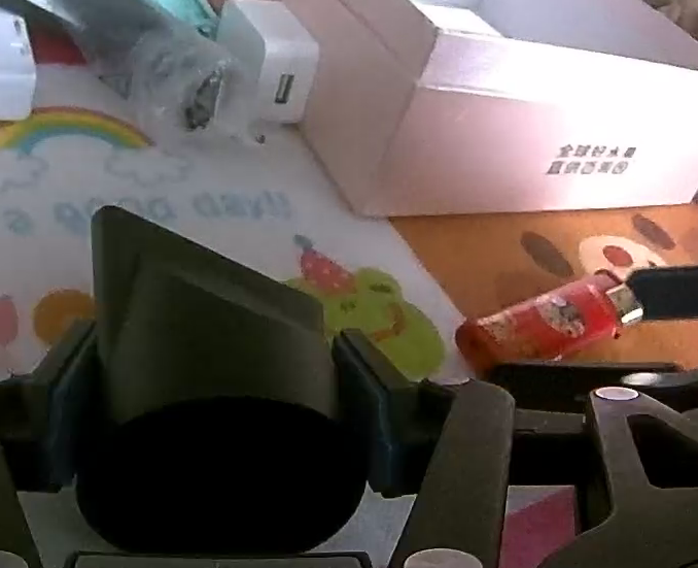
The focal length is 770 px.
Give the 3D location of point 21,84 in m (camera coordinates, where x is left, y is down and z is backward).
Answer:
(0.098, -0.059, -0.212)

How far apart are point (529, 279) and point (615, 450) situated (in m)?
0.180

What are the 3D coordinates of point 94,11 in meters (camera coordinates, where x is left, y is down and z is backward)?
(0.082, -0.088, -0.231)

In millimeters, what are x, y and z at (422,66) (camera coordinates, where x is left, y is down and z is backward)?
(-22, -62, -218)

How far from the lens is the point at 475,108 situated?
9.33 inches

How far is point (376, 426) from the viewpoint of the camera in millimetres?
108

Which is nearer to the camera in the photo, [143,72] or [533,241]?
[143,72]

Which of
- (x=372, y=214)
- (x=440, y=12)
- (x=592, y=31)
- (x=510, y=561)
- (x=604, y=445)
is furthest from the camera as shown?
(x=440, y=12)

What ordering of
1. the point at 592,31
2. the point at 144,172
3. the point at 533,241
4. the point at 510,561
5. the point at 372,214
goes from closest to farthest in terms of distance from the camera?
the point at 510,561, the point at 144,172, the point at 372,214, the point at 533,241, the point at 592,31

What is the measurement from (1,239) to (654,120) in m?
0.245

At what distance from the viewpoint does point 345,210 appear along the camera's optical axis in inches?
9.94

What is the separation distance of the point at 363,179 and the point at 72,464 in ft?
0.529

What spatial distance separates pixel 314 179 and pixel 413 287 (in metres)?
0.053

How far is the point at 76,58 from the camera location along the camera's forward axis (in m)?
0.261

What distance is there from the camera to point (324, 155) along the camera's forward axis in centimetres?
26.5

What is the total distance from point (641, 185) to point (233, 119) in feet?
0.591

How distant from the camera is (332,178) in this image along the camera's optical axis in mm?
262

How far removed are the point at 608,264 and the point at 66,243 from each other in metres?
0.200

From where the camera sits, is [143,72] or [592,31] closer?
[143,72]

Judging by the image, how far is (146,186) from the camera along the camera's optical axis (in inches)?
8.77

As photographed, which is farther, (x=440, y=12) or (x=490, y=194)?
(x=440, y=12)

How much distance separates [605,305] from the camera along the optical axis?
0.790 ft

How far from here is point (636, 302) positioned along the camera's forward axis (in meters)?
0.245
